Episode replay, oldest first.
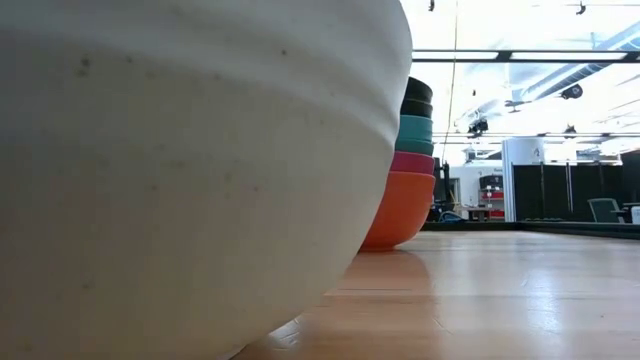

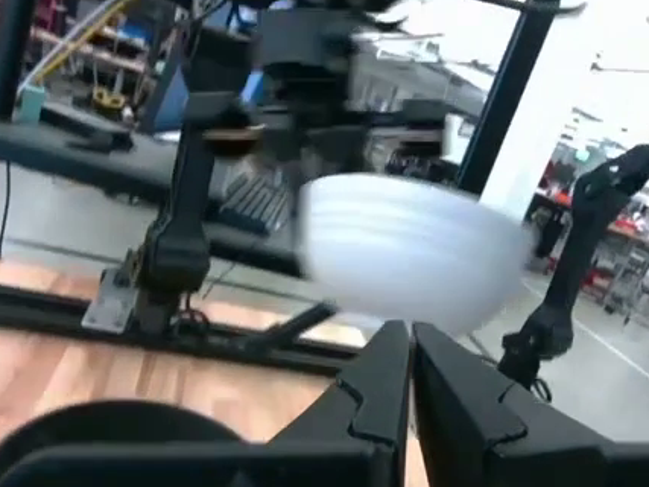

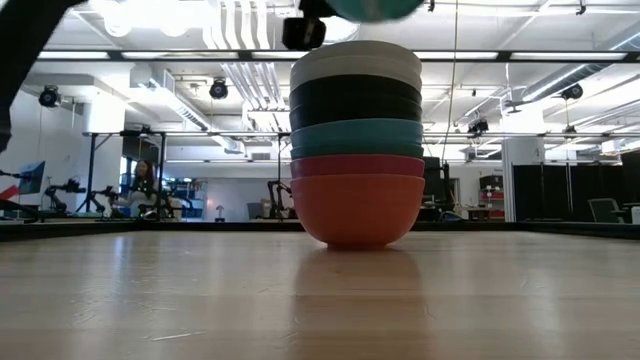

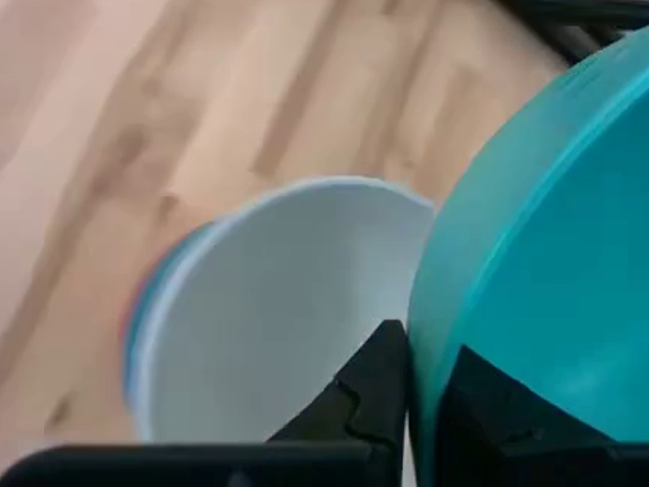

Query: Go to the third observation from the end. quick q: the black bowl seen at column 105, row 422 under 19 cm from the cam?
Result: no
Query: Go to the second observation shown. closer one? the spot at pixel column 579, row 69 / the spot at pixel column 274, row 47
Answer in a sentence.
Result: The spot at pixel column 274, row 47 is the nearer one.
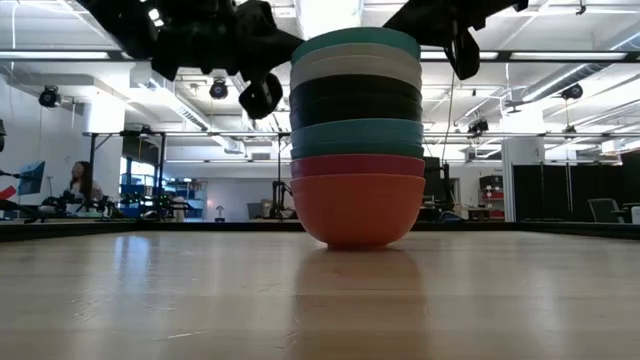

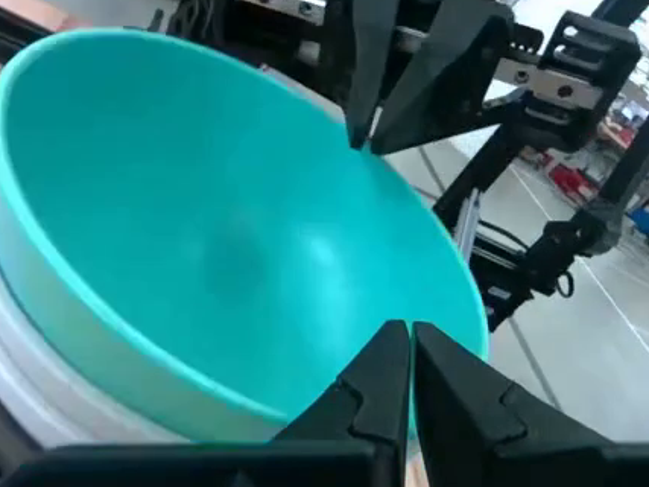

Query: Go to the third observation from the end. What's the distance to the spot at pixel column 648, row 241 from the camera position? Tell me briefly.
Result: 12 cm or so.
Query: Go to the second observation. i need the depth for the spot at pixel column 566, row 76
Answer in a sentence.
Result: It's roughly 388 cm from the lens.
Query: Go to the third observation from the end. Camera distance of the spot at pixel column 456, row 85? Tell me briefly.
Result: 46 cm or so.
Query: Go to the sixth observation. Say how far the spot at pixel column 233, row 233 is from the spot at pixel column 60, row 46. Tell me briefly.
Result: About 9 cm.
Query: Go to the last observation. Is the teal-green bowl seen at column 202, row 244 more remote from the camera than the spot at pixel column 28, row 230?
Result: yes
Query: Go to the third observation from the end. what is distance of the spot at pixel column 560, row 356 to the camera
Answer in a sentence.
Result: The spot at pixel column 560, row 356 sits about 13 cm away.
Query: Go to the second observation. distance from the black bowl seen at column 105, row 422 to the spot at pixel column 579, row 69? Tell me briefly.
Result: Estimated: 444 cm.
